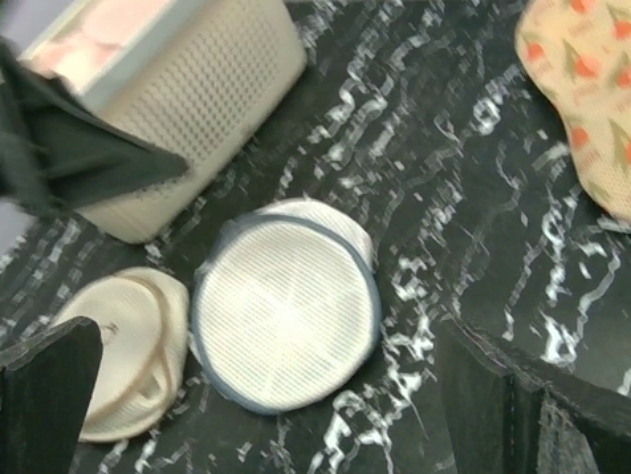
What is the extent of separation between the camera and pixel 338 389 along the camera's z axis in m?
0.474

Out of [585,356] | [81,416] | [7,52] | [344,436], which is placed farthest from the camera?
[344,436]

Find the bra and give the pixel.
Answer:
(134, 11)

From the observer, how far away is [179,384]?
0.533 meters

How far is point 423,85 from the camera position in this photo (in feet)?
2.092

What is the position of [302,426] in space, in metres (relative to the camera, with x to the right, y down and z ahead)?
(-0.011, 0.157, 0.468)

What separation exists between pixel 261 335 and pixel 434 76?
34.7 cm

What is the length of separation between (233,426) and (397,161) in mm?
303

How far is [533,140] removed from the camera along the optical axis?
21.21 inches

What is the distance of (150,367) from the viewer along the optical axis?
1.732 ft

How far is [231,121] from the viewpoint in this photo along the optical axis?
0.667 metres

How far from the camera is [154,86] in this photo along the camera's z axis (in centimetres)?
57.5

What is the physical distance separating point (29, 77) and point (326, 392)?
0.306 m

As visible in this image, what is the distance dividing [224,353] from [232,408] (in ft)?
0.183

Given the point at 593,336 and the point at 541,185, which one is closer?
the point at 593,336

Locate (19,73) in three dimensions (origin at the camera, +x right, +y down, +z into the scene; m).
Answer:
(-0.156, -0.086, 0.300)

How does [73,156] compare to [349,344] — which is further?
[349,344]

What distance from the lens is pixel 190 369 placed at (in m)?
0.547
